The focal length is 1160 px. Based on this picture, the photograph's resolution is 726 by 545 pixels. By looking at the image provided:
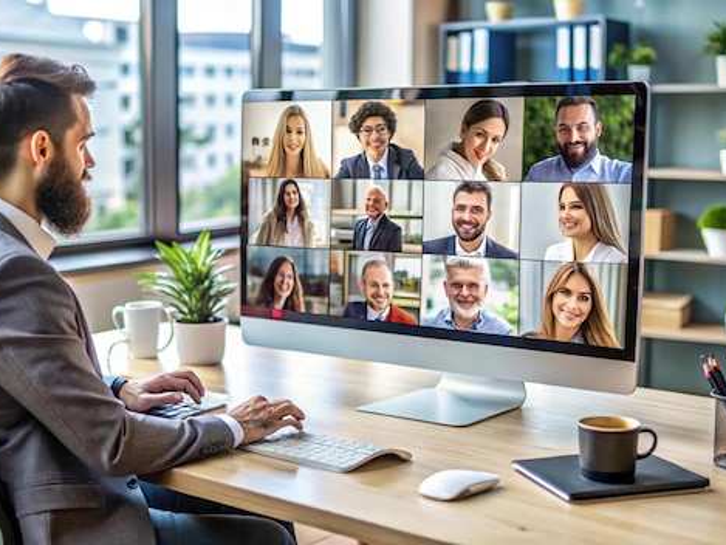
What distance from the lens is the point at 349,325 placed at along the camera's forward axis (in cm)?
212

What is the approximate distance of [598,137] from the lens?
1839mm

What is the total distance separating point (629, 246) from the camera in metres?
1.82

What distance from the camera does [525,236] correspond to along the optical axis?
6.22 ft

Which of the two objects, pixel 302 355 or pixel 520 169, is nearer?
pixel 520 169

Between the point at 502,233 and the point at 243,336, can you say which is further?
the point at 243,336

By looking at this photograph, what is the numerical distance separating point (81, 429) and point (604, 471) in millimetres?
711

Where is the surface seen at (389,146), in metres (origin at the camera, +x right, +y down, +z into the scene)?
(0.05, -0.22, 2.05)

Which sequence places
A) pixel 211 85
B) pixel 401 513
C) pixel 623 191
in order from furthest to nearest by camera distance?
pixel 211 85 > pixel 623 191 > pixel 401 513

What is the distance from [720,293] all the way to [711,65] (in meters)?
0.94

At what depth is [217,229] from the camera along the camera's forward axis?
4617 mm

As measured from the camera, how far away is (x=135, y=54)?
14.0ft

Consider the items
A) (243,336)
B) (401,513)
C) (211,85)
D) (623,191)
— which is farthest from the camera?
(211,85)

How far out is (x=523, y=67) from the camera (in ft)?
17.0

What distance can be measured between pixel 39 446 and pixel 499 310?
0.78 meters

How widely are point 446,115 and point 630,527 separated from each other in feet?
2.72

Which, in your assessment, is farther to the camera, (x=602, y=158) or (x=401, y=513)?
(x=602, y=158)

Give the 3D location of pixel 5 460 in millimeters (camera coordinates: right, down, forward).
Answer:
(-498, 262, 1600)

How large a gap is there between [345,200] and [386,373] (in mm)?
396

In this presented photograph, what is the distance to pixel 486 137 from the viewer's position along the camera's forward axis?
1.94 m

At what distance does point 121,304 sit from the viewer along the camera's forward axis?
3.99 meters

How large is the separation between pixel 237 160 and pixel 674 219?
72.1 inches

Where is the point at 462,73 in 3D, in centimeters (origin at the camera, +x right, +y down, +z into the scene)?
(43, -87, 506)
